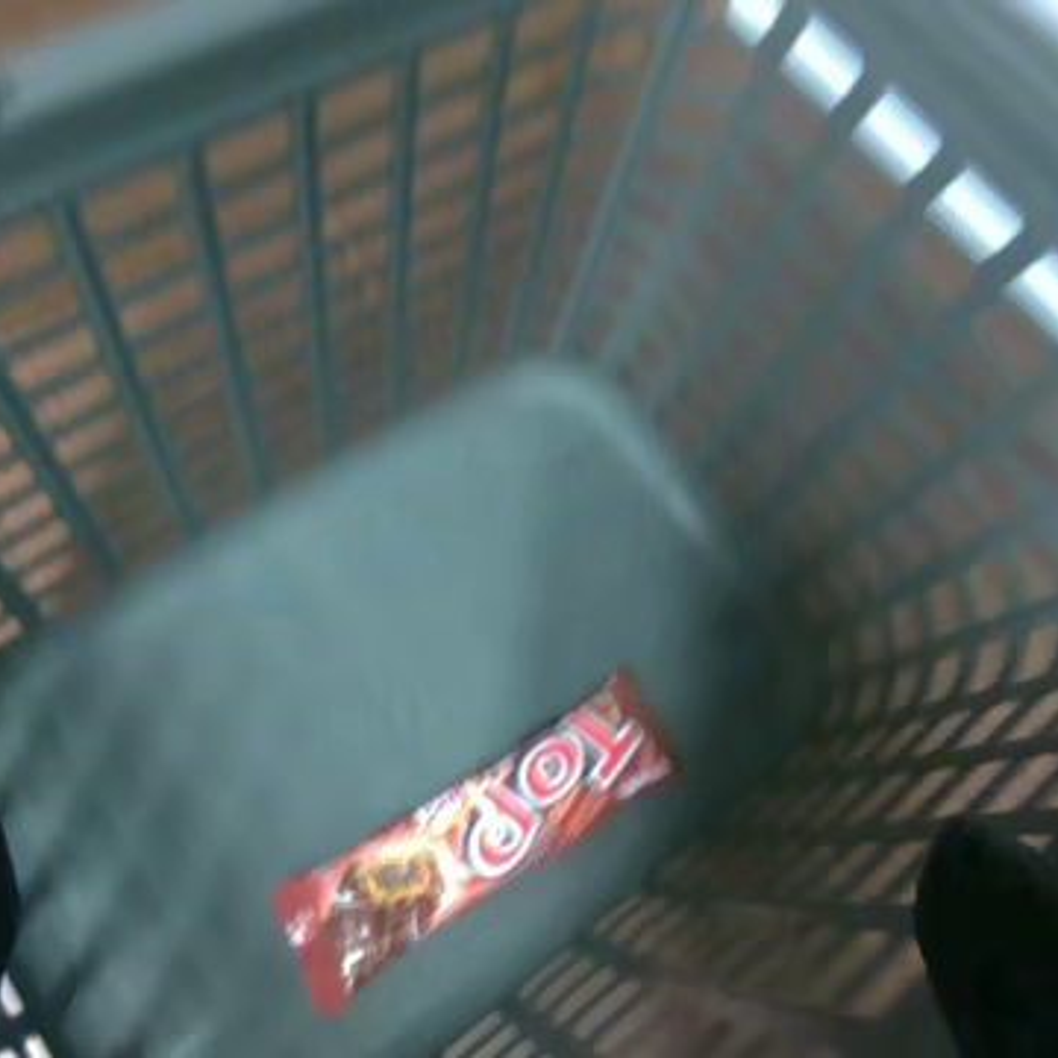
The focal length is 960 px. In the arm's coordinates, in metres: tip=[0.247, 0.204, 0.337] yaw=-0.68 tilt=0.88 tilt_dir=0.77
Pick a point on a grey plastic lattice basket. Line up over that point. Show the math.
Grey plastic lattice basket: at (894, 454)
Where the gripper would land: (339, 931)
Error right in the picture ≈ 0.193 m
Error up in the picture ≈ 0.167 m
Picture right, in the arm's axes = (cos(yaw), sin(yaw)) = (cos(-0.68), sin(-0.68)) = (0.778, -0.629)
Picture up, in the arm's axes = (-sin(yaw), cos(yaw)) = (0.629, 0.778)
Move = error right × picture right + error up × picture up = 0.193 × (0.778, -0.629) + 0.167 × (0.629, 0.778) = (0.255, 0.009) m
New position = tip + move = (0.247, 0.204) + (0.255, 0.009) = (0.502, 0.213) m
Distance to move = √(0.255² + 0.009²) = 0.255 m
Lined up to begin with (within 0.02 m)? 0.255 ≥ 0.02, so no
